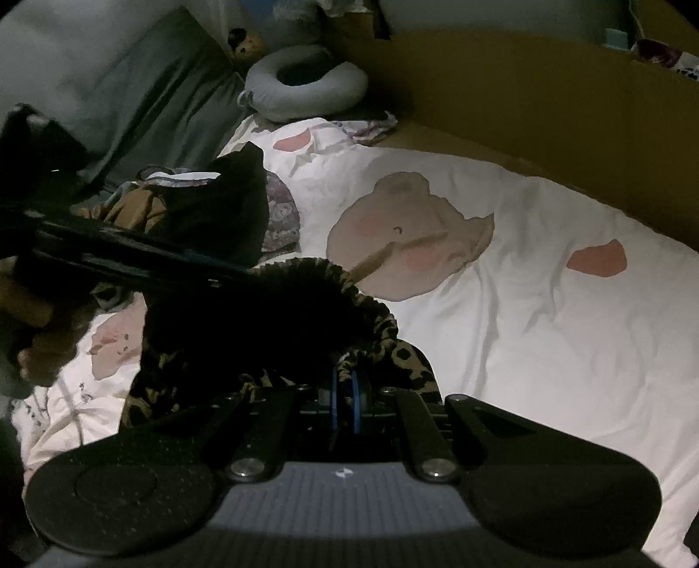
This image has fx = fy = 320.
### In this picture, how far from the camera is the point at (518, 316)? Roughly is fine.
Its depth is about 27 cm.

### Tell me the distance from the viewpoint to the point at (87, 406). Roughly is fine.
Depth: 35 cm.

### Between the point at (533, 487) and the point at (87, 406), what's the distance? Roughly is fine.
roughly 52 cm

